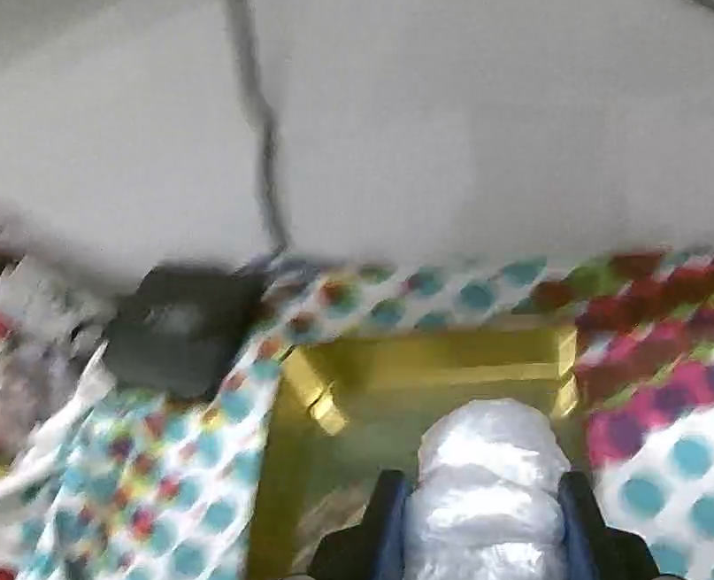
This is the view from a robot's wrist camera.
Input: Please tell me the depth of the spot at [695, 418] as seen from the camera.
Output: Roughly 9.6 inches.
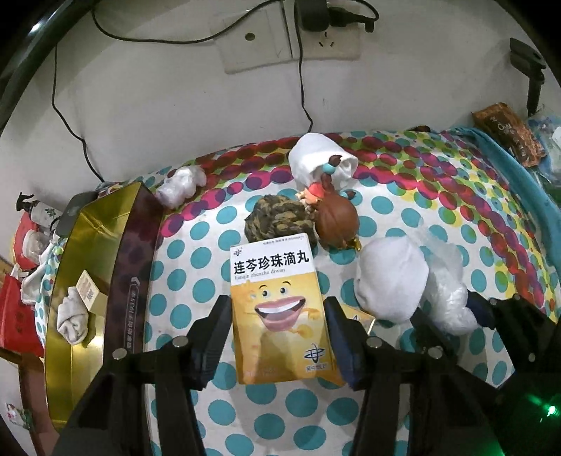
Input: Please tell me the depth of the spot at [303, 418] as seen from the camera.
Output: Roughly 4.8 inches.
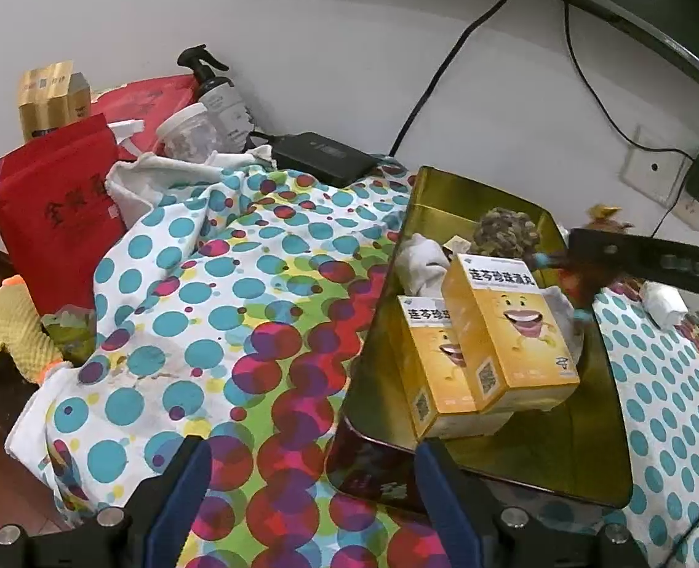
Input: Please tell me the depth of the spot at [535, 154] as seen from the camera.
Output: Roughly 17.3 inches.
